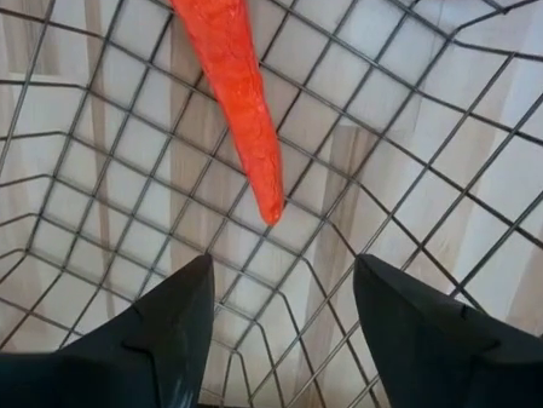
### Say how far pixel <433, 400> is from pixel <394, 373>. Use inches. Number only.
0.6

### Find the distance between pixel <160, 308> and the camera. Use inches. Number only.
2.9

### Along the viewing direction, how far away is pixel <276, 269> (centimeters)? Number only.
25.2

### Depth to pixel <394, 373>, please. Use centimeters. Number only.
8.4

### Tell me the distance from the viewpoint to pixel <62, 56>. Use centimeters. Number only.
19.9

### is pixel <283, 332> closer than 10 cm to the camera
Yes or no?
no

